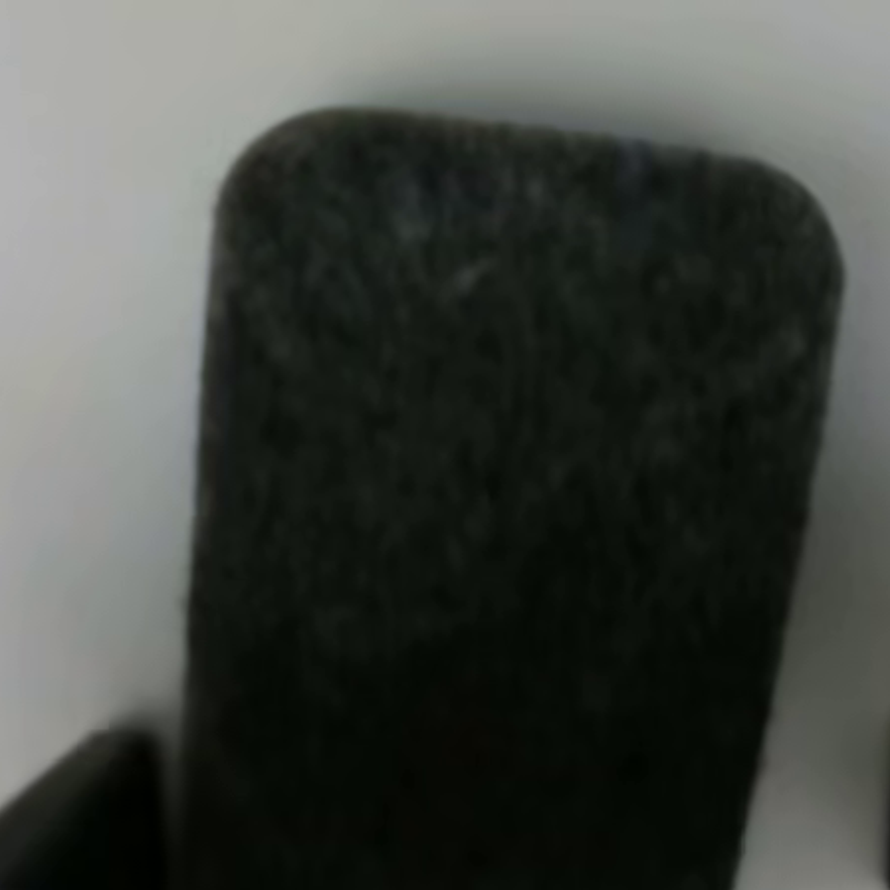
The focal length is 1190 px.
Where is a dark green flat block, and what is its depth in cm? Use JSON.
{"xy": [510, 454], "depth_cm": 10.7}
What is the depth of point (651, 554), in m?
0.110
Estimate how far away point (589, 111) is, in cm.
11.7
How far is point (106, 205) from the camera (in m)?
0.118
